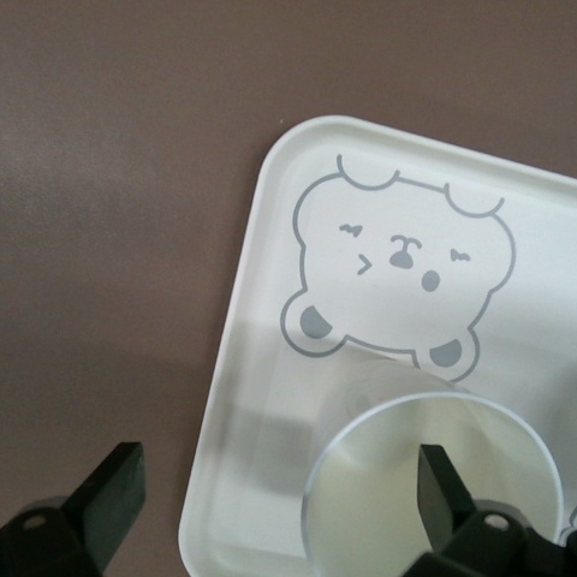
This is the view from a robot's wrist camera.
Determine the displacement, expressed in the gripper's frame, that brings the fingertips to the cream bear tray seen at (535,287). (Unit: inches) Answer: Right by 4.5in, up by 2.4in and forward by 2.2in
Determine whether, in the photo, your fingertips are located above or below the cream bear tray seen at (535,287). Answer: Below
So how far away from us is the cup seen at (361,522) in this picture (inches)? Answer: Roughly 7.3in
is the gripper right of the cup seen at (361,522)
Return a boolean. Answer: False
